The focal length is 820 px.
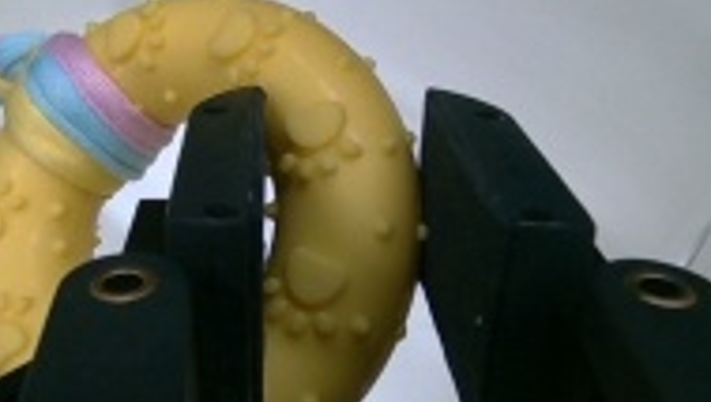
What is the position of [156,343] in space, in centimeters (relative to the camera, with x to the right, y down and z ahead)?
(-1.6, 1.1, 6.3)

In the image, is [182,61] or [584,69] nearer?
[182,61]

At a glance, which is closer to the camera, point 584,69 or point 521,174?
point 521,174

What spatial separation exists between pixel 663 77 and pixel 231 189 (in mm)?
201

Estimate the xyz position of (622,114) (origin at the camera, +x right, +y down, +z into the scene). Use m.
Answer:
(0.085, -0.028, 0.270)

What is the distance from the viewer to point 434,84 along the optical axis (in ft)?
1.053

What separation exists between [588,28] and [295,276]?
0.611 ft

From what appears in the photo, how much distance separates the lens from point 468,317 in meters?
0.087

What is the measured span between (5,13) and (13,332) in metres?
0.239

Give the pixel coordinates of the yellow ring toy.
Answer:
(347, 234)

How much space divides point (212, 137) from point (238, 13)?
28 mm

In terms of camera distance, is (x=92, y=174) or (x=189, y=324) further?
(x=92, y=174)

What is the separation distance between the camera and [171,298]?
0.069 metres

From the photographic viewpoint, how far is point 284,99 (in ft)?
0.336

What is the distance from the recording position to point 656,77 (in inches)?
9.84

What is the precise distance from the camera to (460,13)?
0.282 m

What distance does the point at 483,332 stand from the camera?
82 mm

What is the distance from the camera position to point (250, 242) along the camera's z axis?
0.074m
